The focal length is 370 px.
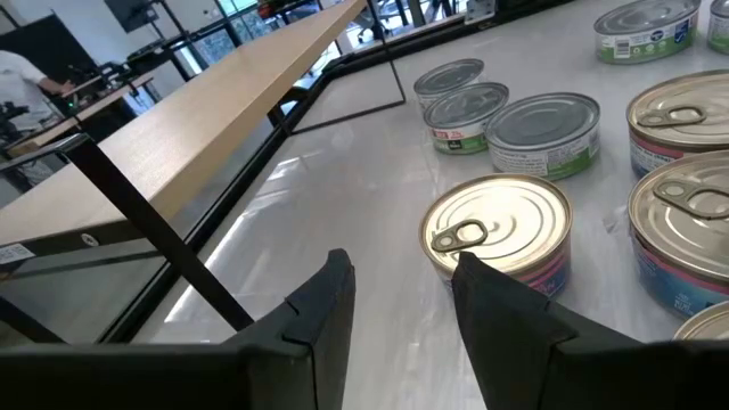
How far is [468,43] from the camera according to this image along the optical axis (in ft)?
2.166

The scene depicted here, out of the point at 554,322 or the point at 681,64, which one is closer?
the point at 554,322

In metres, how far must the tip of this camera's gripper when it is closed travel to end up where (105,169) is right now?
0.152

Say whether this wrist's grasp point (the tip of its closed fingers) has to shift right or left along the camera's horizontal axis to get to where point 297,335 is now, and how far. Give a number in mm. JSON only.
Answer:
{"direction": "left", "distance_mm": 22}

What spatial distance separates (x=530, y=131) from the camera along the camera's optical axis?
321 millimetres

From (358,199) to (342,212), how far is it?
22 millimetres

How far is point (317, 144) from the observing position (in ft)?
1.803

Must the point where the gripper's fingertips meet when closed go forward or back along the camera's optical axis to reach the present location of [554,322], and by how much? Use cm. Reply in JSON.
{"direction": "back", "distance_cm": 4.5}

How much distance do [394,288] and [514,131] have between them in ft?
0.584

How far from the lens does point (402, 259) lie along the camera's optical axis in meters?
0.303

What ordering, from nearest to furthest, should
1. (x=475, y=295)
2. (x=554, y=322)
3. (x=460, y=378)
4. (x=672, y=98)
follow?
(x=554, y=322), (x=475, y=295), (x=460, y=378), (x=672, y=98)

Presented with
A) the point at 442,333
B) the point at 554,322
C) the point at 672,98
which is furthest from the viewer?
the point at 672,98

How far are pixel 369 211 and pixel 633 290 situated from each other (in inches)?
8.83

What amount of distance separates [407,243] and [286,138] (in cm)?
38.1

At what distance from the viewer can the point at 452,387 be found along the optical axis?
20.7 centimetres

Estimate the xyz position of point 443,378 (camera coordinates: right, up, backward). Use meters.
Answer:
(0.044, -0.099, -0.213)

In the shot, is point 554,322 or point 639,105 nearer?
point 554,322

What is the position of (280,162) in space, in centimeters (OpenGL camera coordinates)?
(-13.0, 6.9, -55.1)

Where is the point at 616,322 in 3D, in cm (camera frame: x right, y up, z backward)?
(14.0, -6.4, -20.6)

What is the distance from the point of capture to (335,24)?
1.713 feet

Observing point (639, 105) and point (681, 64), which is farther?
point (681, 64)

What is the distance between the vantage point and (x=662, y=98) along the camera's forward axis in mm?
278

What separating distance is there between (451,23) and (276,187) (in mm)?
500

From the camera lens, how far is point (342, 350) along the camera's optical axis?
8.3 cm

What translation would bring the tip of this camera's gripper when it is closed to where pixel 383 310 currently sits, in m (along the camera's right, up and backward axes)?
(0.001, -0.055, -0.159)

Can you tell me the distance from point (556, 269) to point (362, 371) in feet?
0.436

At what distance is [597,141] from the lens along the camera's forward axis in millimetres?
311
